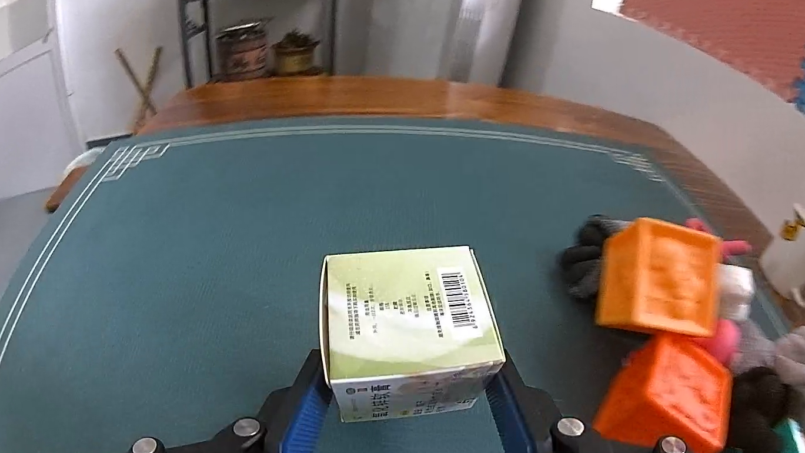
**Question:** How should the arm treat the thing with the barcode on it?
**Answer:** Grip it lightly by opposite sides, since thin cardboard can crush.

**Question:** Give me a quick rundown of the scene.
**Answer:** A gripper is over a wooden table with a dark green top bordered by white lines, with a printed carton between its fingers. Off to the right is a pile with two orange-toned blocks and some soft-looking grey, black and pink items. Behind the table there's a shelf with a couple of pots or tins against a pale wall.

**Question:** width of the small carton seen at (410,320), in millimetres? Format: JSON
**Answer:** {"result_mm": 50}

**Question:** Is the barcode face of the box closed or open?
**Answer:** It's closed, with the panel lying flat.

